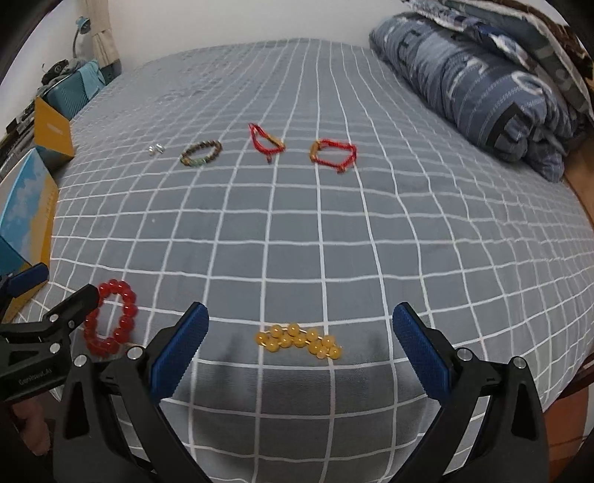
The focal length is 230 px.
Query: I'd like the distance from the camera to the surface at x=224, y=368.
Result: 13.9 centimetres
Query: I'd like the distance from the camera to the surface at x=292, y=325.
Result: 16.5 centimetres
Query: I'd like the distance from the camera to the surface at x=307, y=142.
Result: 30.7 centimetres
Query: I'd like the distance from the camera to the surface at x=147, y=216.
Result: 21.5 centimetres
Query: I'd like the distance from the camera to the surface at x=353, y=346.
Result: 15.4 centimetres
Query: I'd like the distance from the camera to the surface at x=339, y=217.
Result: 22.6 centimetres
